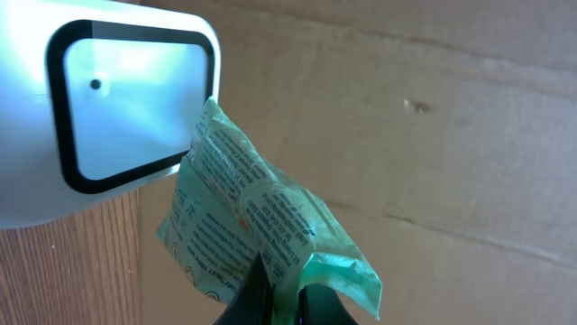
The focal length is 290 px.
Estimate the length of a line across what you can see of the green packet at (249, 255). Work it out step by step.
Physical span ≈ 5.2 cm
Opposite edges: (211, 297), (309, 191)
Span in pixels = √((309 - 211)² + (297 - 191)²) = 144 px
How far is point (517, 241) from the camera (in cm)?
24.6
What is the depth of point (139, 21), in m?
0.13
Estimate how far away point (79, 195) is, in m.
0.12
